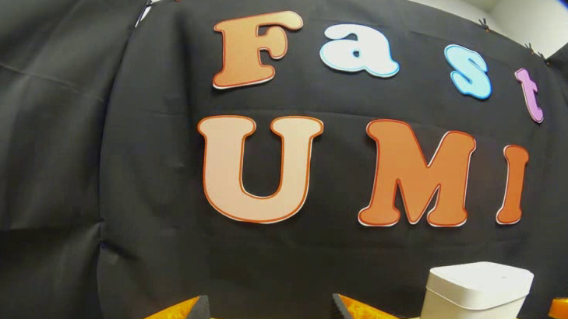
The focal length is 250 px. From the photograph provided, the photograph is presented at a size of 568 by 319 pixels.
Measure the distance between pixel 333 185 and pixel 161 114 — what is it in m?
0.557

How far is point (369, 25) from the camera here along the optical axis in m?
0.706

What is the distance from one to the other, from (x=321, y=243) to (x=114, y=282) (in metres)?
0.581

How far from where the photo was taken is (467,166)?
59.3 cm

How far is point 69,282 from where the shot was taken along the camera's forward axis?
1.171 ft

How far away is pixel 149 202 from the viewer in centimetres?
62.0

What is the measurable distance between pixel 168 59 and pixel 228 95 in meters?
0.286

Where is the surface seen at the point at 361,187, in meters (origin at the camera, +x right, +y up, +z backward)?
(0.206, -0.079, -0.632)

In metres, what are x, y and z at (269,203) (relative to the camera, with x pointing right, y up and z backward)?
(-0.038, -0.129, -0.635)

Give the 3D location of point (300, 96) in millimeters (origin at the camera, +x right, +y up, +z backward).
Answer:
(47, 203, -680)

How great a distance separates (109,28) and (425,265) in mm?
1364

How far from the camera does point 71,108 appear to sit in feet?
1.581

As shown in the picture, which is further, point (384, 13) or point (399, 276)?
point (384, 13)

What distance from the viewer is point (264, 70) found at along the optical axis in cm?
69.5

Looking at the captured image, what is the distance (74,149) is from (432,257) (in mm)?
1039

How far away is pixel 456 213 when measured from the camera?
0.578m

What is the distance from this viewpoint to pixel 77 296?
35.9 centimetres

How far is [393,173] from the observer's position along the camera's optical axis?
624mm

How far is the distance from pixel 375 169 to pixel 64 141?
825 mm
